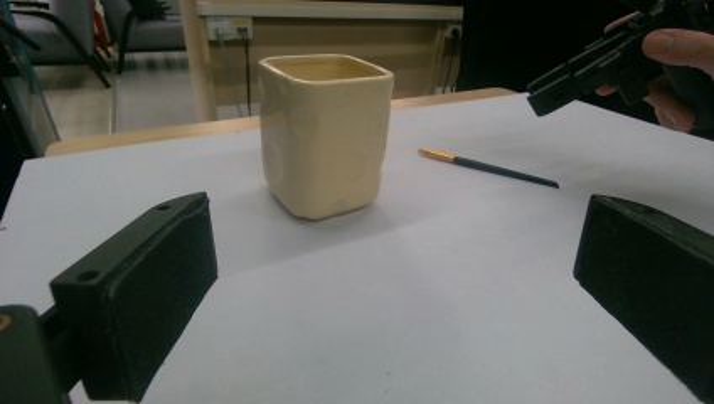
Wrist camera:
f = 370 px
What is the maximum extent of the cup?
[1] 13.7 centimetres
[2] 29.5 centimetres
[1]
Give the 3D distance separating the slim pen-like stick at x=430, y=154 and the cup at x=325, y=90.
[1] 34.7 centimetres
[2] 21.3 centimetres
[2]
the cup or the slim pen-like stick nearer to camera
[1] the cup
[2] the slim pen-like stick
[1]
